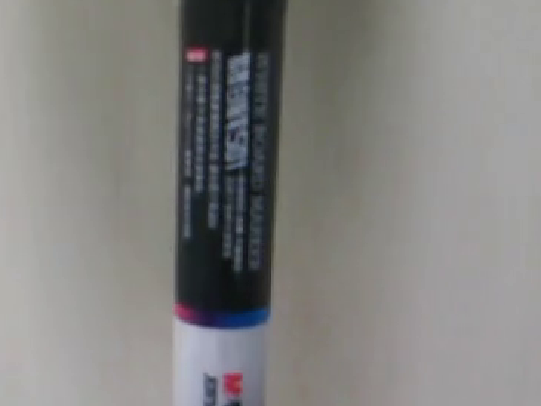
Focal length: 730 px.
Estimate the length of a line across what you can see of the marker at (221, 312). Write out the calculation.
Actual span ≈ 1.3 cm
Edges: (175, 312), (269, 314)
Span in the image = sqrt((269 - 175)^2 + (314 - 312)^2) = 94 px
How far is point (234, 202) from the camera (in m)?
0.10
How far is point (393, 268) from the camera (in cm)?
13.6
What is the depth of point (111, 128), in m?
0.15
